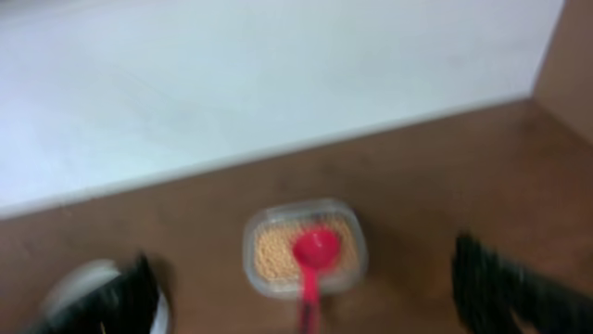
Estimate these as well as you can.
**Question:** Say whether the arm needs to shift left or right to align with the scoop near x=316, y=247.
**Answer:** Right

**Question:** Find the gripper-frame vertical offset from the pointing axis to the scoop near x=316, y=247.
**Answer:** Down: 20.0 cm

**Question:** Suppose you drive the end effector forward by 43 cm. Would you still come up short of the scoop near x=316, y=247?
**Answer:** No

